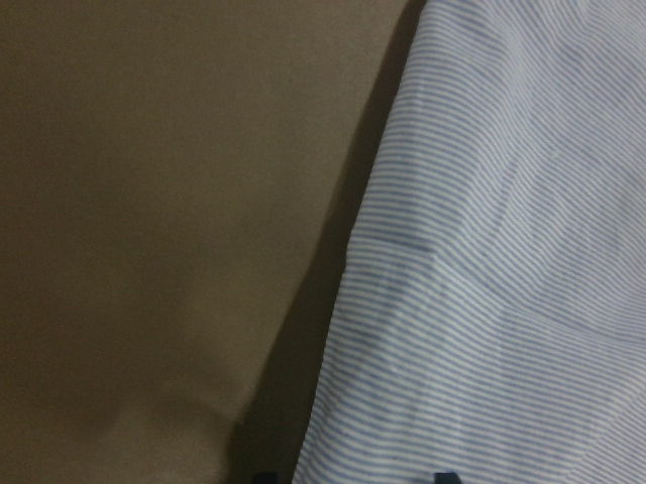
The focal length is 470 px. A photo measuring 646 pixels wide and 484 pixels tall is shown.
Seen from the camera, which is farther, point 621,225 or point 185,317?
point 621,225

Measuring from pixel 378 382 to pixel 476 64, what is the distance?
12.0 cm

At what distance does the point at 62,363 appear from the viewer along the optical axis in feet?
0.43

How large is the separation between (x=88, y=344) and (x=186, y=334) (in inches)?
1.07

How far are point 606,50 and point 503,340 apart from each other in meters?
0.14

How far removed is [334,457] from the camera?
0.15 m

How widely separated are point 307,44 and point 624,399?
199mm

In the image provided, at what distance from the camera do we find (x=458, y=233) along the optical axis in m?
0.16

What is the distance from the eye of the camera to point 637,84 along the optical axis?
223 mm

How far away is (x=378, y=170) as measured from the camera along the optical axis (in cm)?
16.4

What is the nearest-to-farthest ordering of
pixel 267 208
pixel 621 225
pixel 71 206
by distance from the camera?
pixel 71 206 < pixel 267 208 < pixel 621 225

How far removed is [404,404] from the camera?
6.09 inches

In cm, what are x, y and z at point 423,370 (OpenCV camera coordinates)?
(3.4, 4.2, 15.8)

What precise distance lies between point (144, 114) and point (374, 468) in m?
0.13

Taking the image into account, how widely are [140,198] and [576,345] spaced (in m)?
0.18

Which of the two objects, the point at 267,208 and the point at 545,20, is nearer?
the point at 267,208

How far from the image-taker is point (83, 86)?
13.1cm

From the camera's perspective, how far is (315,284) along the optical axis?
0.533ft

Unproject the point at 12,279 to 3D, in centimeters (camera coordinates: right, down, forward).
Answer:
(-8.4, 0.9, 12.6)

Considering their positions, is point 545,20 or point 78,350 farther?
point 545,20

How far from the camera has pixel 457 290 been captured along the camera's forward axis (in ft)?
0.53

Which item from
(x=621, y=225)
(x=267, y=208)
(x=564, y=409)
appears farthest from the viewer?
(x=621, y=225)

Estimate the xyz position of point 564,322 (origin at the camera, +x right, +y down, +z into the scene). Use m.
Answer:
(0.102, 0.033, 0.198)
